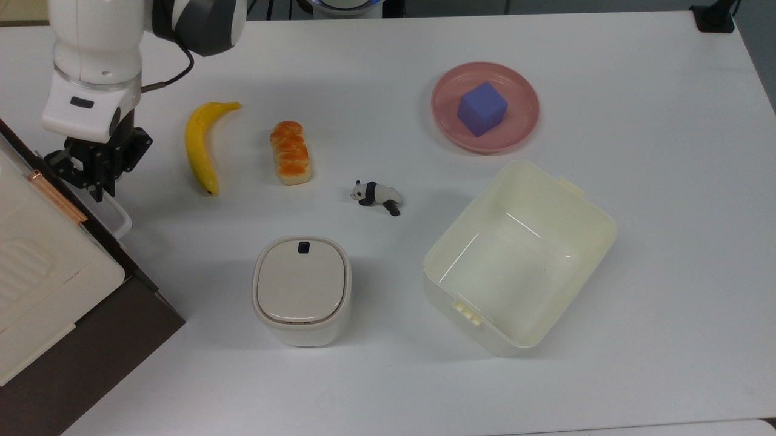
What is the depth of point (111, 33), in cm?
52.7
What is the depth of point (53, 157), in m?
0.653
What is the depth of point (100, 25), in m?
0.516
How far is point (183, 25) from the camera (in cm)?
59.5
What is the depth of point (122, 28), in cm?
53.0
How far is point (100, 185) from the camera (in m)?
0.724
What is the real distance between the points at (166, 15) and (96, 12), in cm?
9.4
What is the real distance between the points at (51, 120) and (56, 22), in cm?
9.7
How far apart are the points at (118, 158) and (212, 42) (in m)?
0.216
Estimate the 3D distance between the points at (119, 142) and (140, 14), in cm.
17.3
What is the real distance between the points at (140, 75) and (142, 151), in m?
0.156
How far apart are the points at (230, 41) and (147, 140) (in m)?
0.198
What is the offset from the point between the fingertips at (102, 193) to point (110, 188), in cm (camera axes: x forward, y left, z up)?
-1.2, -1.8, 0.7
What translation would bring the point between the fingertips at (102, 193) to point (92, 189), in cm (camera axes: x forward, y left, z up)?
-3.0, -0.3, 0.4
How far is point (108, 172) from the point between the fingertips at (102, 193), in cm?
4.3
